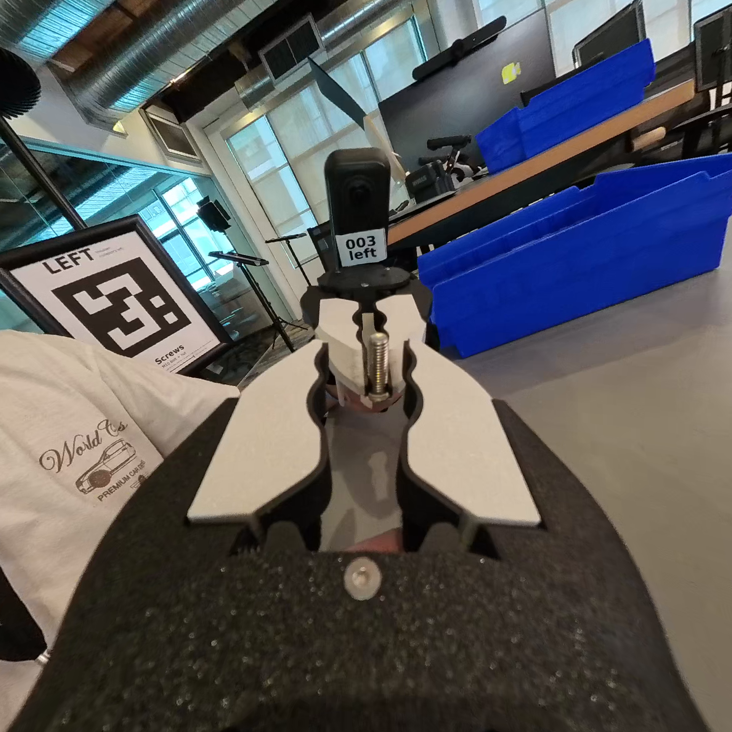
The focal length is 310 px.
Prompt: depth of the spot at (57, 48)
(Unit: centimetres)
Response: 216.3

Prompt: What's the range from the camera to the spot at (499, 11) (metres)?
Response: 3.676

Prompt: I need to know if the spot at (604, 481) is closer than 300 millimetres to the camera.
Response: yes

